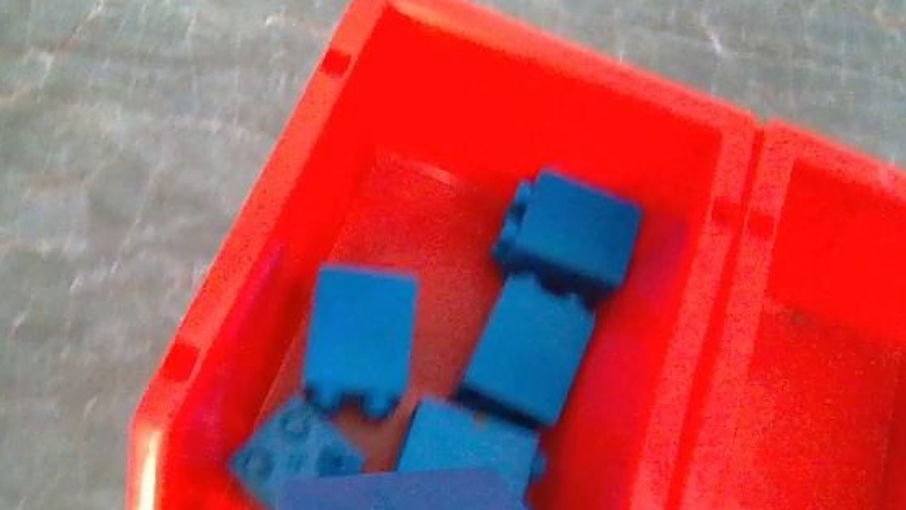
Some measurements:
> check: width of the square blue brick at 529,352 < 50 mm?
Yes.
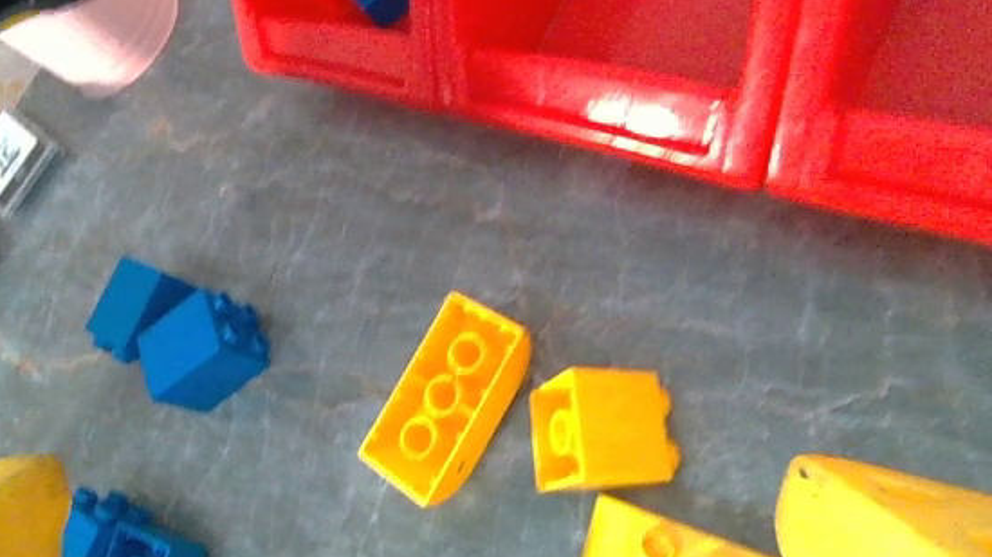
> check: width of the yellow brick at 437,424 < 80 mm?
Yes.
